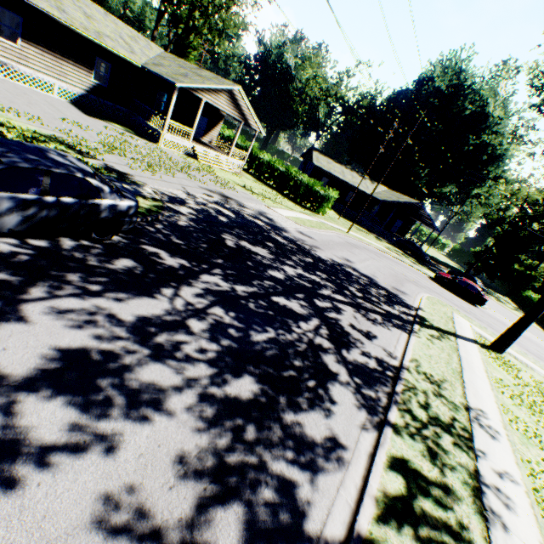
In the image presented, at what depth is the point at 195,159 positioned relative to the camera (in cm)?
2353

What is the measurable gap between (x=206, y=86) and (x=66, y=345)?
72.6 feet

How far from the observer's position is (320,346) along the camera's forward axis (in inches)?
299

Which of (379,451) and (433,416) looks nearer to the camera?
(379,451)

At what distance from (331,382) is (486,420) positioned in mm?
5615

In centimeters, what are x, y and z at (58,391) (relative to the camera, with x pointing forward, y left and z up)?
(365, 287, -160)

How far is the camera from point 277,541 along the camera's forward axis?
3.38m

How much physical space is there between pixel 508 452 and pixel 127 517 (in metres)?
9.23

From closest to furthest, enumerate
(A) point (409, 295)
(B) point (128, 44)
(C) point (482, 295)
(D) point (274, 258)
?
(D) point (274, 258), (A) point (409, 295), (B) point (128, 44), (C) point (482, 295)

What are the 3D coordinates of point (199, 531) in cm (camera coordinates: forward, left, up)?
(311, 83, -297)

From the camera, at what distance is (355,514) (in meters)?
4.07

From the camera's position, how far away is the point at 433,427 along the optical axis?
261 inches

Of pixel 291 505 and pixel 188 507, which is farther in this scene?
pixel 291 505

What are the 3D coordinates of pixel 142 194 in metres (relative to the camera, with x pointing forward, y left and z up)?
(10.76, 5.13, 3.08)

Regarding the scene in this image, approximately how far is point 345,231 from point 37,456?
89.9 ft

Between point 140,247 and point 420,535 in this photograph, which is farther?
point 140,247

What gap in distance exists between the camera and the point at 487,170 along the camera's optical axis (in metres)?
56.9

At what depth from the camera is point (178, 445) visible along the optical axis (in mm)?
3770

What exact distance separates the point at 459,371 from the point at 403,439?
6372 millimetres

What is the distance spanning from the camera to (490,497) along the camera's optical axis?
18.1 ft

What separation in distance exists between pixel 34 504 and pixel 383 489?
4.81 m

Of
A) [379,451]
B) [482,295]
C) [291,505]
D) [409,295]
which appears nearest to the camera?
[291,505]

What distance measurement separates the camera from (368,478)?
4.64 meters
